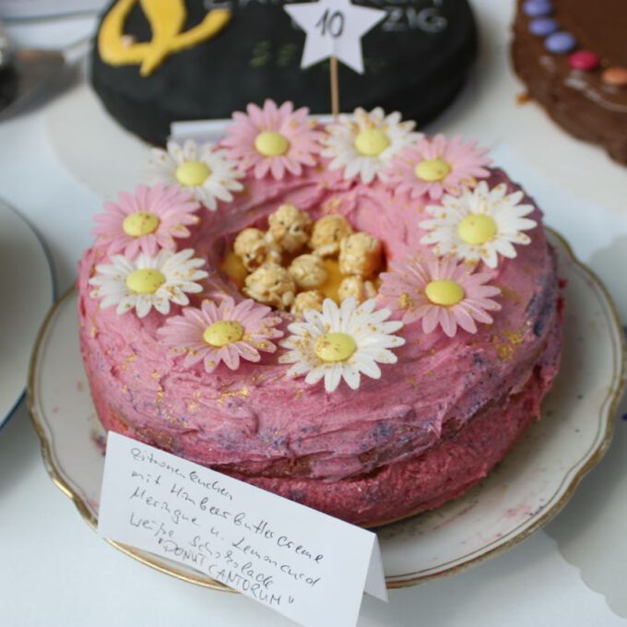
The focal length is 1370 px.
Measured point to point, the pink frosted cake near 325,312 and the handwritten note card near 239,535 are 0.119 metres apart.
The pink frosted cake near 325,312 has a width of 0.247 metres.
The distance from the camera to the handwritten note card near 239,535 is 0.653 metres.
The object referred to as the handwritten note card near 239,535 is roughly 0.146 metres long.
